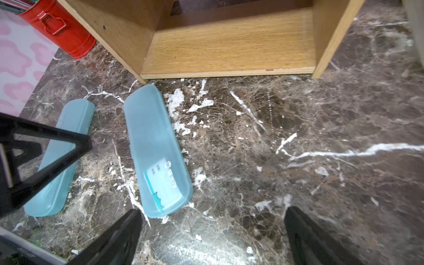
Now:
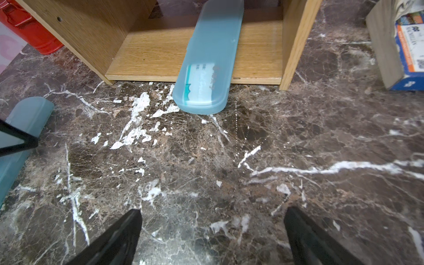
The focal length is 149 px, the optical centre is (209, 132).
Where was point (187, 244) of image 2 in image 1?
[236, 220]
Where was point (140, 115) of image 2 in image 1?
[176, 110]
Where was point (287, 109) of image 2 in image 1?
[321, 97]
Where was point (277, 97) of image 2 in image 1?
[309, 86]
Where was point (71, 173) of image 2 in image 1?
[122, 165]
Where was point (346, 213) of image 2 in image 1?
[384, 191]
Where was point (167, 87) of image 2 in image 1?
[199, 82]
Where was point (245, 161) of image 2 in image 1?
[282, 148]
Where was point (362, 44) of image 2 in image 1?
[399, 24]
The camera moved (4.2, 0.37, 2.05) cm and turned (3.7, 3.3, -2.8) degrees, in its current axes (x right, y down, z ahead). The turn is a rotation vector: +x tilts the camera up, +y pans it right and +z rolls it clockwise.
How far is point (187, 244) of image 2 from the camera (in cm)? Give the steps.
In image 1: (236, 220)
Lens distortion: small, but non-square pixels can throw off triangulation
Estimated depth ≈ 16.3 cm
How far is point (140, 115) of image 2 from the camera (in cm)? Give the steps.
In image 1: (176, 110)
Lens distortion: small
With the camera's turn undone = (176, 110) rotated by (-3.7, -3.3, 2.8) degrees = (168, 118)
Shift in x = 168 − 140 = 28 px
Pixels from centre = 168 − 209 = -41 px
Depth = (focal length × move right − pixels from centre × move ahead) ÷ shift = (149 × 4.2 − (-41) × 2.05) ÷ 28 = (625.8 − (-84.05)) ÷ 28 = 709.85 ÷ 28 = 25.4 cm
